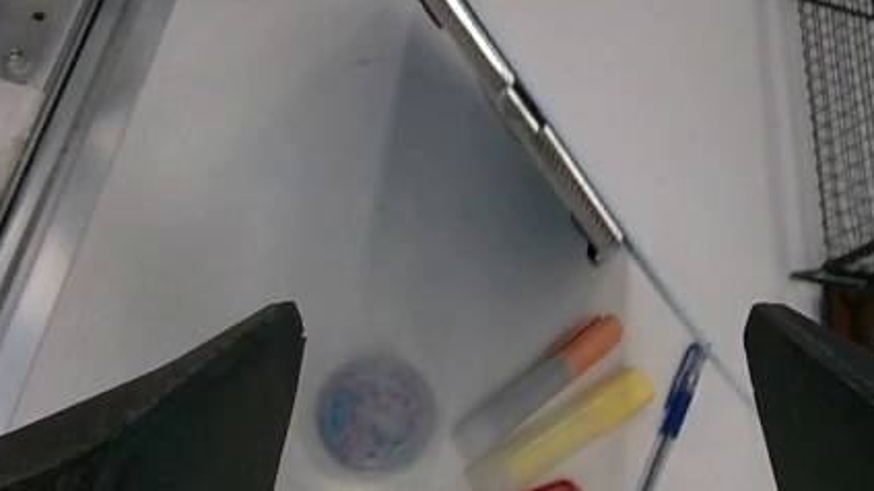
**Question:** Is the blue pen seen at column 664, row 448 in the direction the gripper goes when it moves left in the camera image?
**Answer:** no

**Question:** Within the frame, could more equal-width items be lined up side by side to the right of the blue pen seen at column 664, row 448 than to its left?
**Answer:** no

